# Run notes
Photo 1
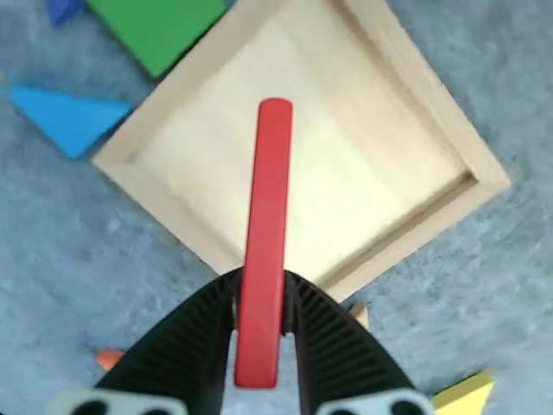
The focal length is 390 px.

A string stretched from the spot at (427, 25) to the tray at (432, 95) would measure 1 inch.
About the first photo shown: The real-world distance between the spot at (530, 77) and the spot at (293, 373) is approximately 7 inches.
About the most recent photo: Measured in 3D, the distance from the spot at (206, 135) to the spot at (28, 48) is 3 inches.
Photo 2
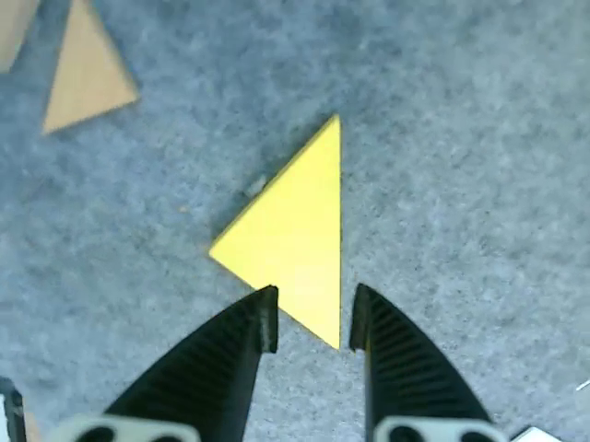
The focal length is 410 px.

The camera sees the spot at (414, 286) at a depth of 7 inches.
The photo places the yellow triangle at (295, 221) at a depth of 6 inches.
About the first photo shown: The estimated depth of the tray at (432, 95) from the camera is 6 inches.
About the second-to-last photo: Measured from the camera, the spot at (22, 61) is 6 inches away.
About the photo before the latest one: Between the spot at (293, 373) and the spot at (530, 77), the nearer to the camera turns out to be the spot at (530, 77).
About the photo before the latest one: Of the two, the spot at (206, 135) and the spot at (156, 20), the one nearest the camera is the spot at (156, 20).
